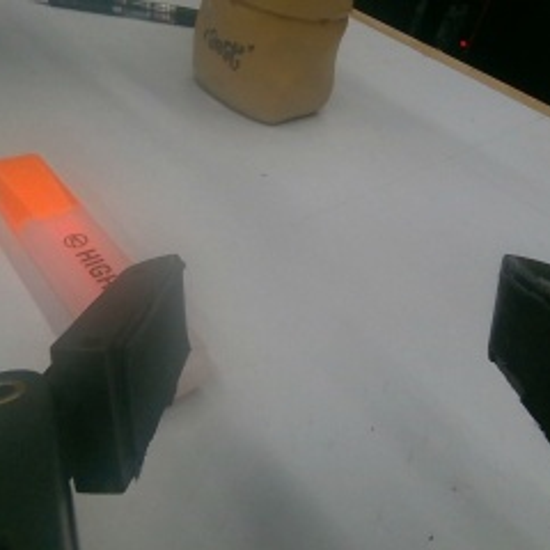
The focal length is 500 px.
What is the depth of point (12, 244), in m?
0.173
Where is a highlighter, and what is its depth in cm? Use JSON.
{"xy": [51, 237], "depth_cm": 16.0}
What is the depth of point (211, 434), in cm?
13.7
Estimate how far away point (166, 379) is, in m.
0.086
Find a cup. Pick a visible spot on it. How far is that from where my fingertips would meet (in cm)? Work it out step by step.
Where the fingertips would meet: at (339, 303), depth ≈ 11.2 cm
Cup: at (271, 58), depth ≈ 25.4 cm
Forward = object depth - fingertip depth = 25.4 - 11.2 = 14.2 cm
Right of the fingertips ≈ -2.3 cm
Down from the fingertips ≈ -11.7 cm
Straight-line distance = √(forward² + right² + down²) = √(14.2² + (-2.3)² + (-11.7)²) = 18.5 cm
